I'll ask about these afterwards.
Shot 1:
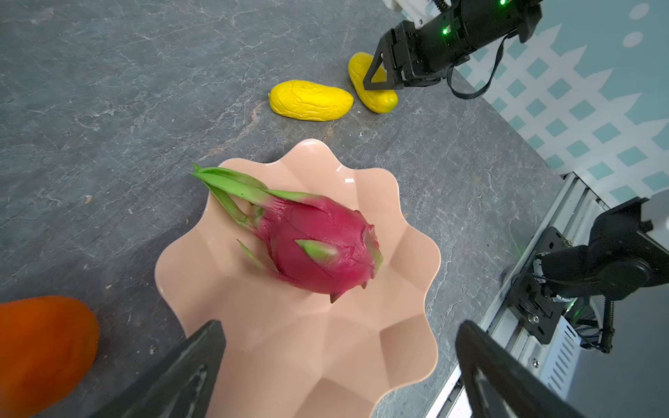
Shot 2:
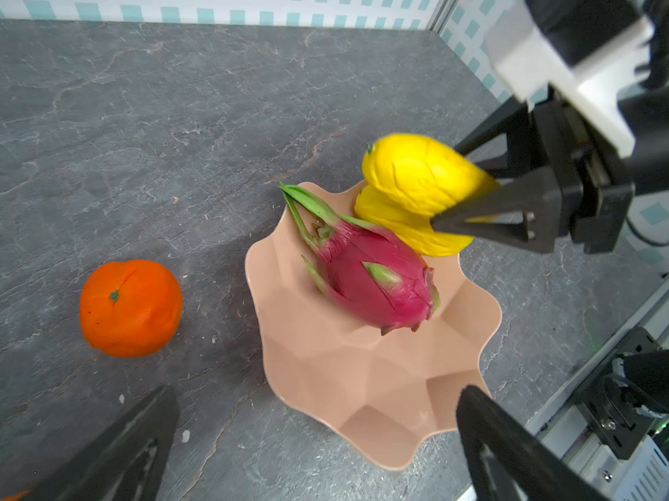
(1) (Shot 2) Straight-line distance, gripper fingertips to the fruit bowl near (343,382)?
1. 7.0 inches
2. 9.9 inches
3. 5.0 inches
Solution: 1. 7.0 inches
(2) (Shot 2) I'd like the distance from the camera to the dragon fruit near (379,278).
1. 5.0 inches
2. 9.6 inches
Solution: 2. 9.6 inches
